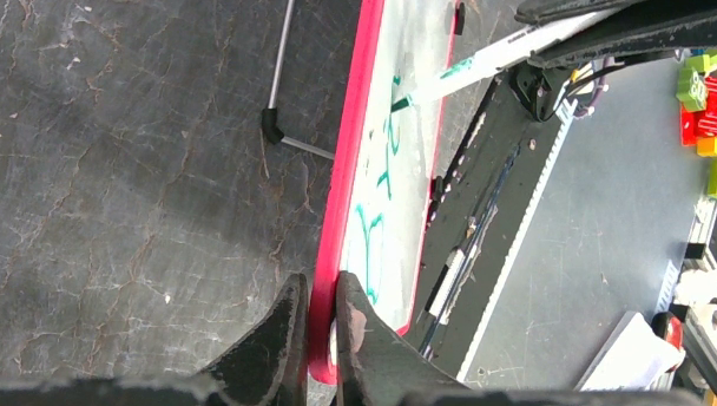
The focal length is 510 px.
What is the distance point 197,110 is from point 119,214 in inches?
3.32

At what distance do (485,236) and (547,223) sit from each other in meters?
0.115

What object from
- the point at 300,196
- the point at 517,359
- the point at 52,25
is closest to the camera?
the point at 52,25

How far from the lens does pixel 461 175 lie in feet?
1.638

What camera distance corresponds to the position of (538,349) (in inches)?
22.65

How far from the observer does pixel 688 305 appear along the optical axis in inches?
30.93

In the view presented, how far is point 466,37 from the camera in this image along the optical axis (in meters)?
0.509

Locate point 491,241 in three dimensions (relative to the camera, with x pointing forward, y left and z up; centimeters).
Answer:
(52.3, -13.3, -3.9)

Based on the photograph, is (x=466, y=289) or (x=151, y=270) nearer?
(x=151, y=270)

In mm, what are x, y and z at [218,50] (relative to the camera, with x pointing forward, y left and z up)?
(343, 95, 103)

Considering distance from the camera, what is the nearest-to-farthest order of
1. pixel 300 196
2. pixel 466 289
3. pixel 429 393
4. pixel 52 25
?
pixel 429 393
pixel 52 25
pixel 300 196
pixel 466 289

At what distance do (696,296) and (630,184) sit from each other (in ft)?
0.772

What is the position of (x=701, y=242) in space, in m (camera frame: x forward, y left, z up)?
(0.863, -0.561, -0.066)

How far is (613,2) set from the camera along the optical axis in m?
0.167

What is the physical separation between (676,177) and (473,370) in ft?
1.754

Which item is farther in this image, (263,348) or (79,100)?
(79,100)

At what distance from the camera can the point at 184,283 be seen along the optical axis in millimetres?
324

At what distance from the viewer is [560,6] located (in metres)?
0.175

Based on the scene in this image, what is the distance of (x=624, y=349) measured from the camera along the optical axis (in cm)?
66.6

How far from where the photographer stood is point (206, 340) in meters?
0.332

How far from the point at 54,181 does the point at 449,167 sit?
335 mm

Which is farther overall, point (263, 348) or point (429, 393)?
point (263, 348)

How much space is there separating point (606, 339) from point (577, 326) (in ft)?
0.260
